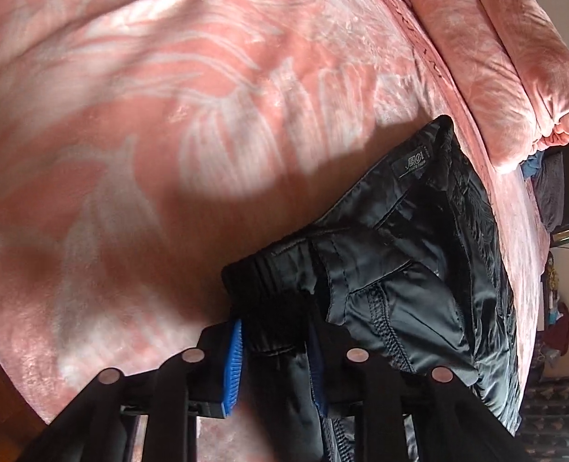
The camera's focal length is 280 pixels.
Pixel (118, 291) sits 9.4 cm from the camera.
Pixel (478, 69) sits 41.6 cm from the camera.
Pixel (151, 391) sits 6.4 cm from the camera.
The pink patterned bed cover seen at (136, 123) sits 10.9 cm from the camera.
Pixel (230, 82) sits 14.2 cm from the camera.
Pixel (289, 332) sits 10.8 cm from the camera.
